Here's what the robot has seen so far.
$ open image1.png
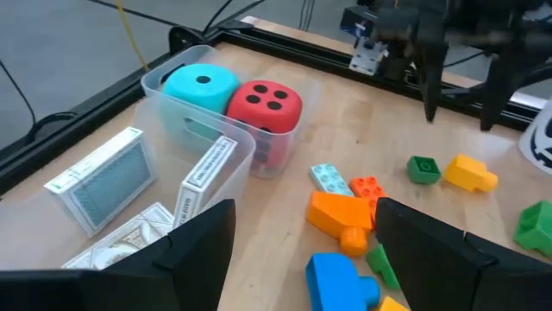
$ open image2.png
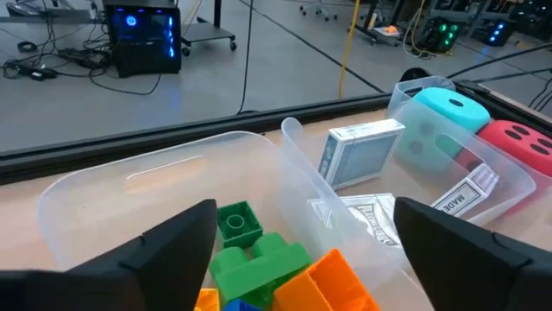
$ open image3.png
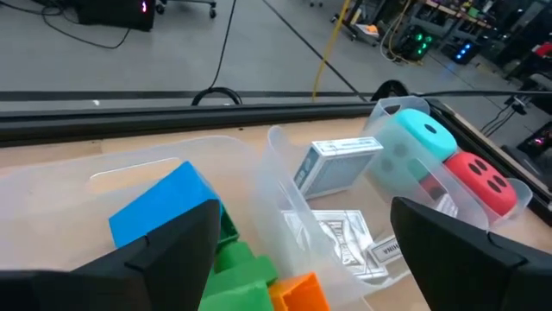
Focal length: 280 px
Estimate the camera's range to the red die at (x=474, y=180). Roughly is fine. 0.30 m.
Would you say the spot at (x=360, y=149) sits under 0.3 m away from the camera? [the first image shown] No.
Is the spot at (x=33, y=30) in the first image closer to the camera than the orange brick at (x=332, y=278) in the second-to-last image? No.
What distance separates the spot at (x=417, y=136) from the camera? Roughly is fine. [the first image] 0.46 m.
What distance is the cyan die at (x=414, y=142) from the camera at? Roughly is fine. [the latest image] 0.32 m.
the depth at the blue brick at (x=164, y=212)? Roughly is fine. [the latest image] 0.17 m.
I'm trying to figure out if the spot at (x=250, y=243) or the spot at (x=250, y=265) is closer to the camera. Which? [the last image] The spot at (x=250, y=265).
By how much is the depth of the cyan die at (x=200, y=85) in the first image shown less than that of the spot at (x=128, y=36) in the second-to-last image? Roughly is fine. 1.65 m.
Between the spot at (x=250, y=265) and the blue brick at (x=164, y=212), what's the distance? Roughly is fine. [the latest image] 0.07 m.
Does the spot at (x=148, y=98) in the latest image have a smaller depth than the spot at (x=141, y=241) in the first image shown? No.
